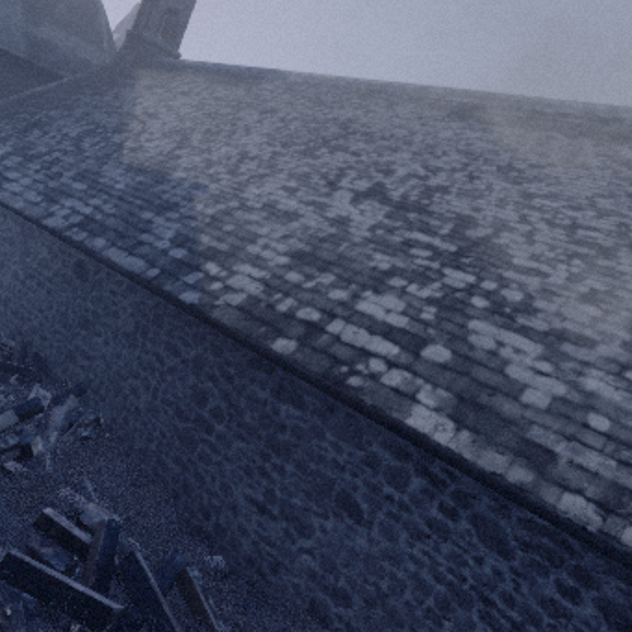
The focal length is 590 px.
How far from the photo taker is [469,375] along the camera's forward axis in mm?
7049

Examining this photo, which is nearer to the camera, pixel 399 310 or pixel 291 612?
pixel 291 612

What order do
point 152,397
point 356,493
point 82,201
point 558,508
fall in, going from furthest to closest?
1. point 82,201
2. point 152,397
3. point 356,493
4. point 558,508

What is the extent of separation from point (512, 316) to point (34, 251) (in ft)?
32.4

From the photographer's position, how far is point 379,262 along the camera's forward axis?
9010 millimetres

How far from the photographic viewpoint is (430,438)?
6482 mm

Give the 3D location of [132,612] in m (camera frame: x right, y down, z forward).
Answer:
(-1.84, 2.88, 6.60)

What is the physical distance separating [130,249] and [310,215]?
330 cm

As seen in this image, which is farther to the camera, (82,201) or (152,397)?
(82,201)

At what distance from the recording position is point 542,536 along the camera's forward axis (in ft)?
19.6

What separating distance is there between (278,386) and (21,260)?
310 inches

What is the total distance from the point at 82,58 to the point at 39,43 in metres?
1.98

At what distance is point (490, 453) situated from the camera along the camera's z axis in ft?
20.5

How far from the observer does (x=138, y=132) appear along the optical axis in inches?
608

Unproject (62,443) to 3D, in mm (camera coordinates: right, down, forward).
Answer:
(-3688, 1767, 9079)

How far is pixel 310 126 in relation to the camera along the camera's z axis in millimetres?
13886

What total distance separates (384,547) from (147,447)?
4.18m

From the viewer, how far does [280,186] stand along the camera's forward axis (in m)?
11.5

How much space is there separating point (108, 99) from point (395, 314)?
14.9m

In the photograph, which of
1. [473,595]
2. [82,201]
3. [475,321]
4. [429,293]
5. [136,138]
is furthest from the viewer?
[136,138]

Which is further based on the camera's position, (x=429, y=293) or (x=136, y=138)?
(x=136, y=138)

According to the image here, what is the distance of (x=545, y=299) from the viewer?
7.87 meters

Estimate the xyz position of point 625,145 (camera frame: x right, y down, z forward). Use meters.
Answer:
(5.92, -3.29, 10.97)
